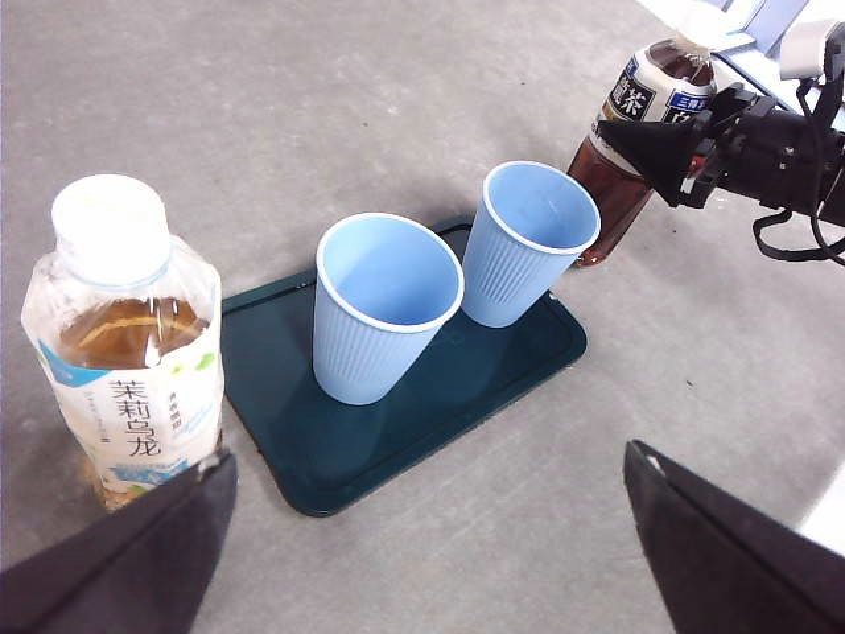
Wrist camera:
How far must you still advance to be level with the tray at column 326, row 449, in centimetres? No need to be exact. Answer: 22 centimetres.
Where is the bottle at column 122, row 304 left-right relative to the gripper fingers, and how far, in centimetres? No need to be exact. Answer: 10 centimetres left.
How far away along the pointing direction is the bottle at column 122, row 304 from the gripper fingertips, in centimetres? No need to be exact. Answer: 8 centimetres.
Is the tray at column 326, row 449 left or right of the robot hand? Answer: Left.
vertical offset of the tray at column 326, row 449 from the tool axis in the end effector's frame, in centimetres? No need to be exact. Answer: 14 centimetres down.
